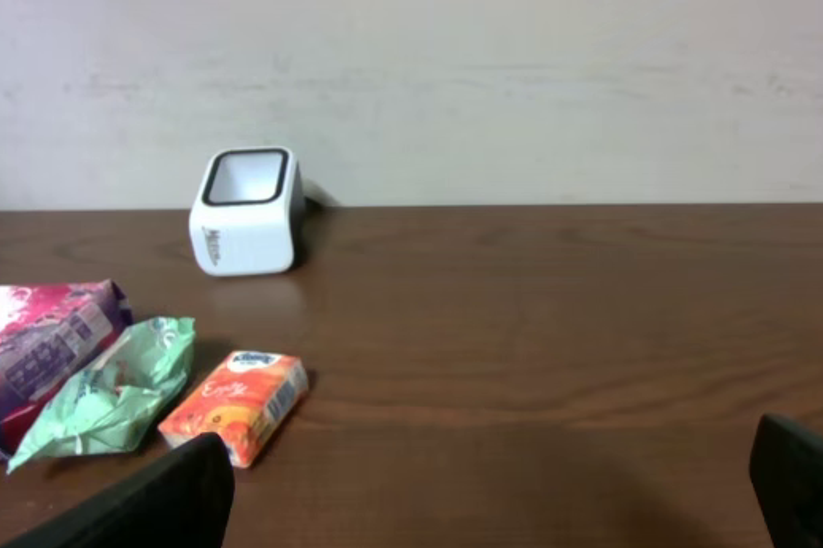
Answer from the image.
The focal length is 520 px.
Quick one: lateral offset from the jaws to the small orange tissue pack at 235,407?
Left: 14.1 cm
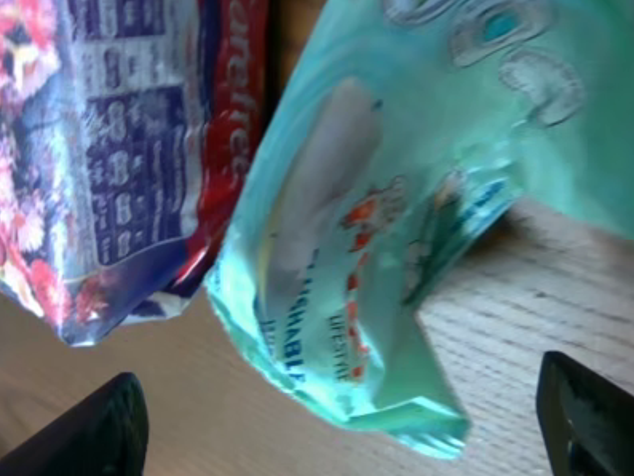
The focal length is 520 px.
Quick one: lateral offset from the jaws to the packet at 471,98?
Right: 2.2 cm
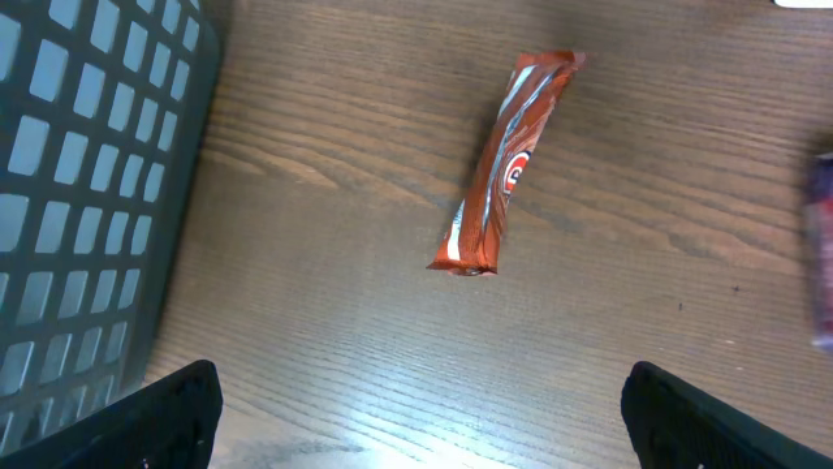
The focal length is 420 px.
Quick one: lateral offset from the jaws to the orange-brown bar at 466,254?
Right: 3.0 cm
